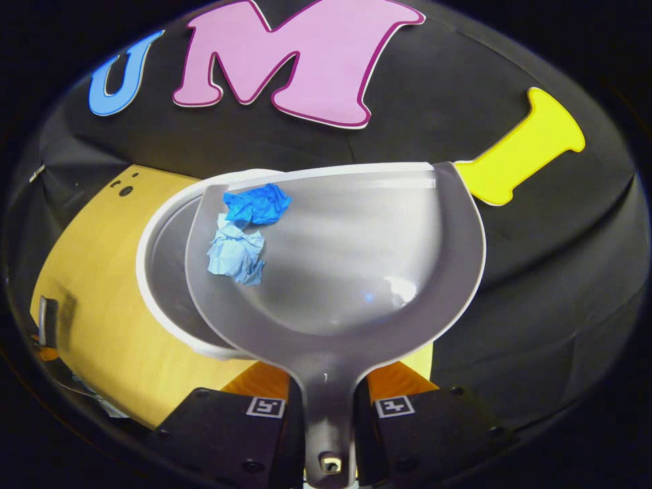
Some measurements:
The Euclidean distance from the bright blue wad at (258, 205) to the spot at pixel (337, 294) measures 9.9 cm.
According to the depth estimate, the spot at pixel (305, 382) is 8.9 cm from the camera.
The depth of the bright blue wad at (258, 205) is 16.5 cm.
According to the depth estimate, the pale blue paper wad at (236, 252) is 15.5 cm from the camera.
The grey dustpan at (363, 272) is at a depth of 15.1 cm.
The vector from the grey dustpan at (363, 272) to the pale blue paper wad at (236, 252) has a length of 9.6 cm.
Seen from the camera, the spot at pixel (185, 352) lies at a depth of 28.0 cm.
